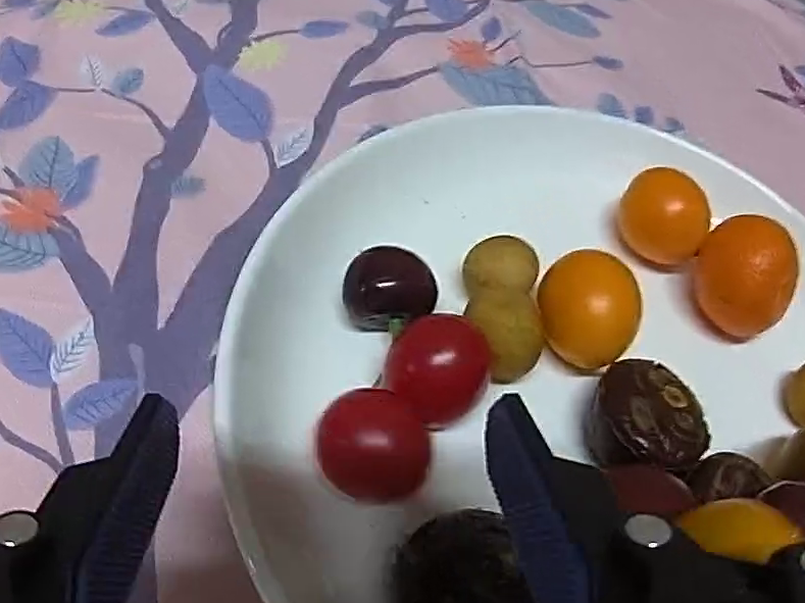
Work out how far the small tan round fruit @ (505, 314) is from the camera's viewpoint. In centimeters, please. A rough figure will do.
18 centimeters, roughly.
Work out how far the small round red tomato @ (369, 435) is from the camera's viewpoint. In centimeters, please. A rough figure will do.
15 centimeters, roughly.
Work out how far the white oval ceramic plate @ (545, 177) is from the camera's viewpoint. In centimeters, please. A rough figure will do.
25 centimeters, roughly.
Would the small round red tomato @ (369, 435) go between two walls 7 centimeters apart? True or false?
True
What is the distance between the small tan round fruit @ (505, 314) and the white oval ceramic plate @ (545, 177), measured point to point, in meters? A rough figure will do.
roughly 0.09 meters
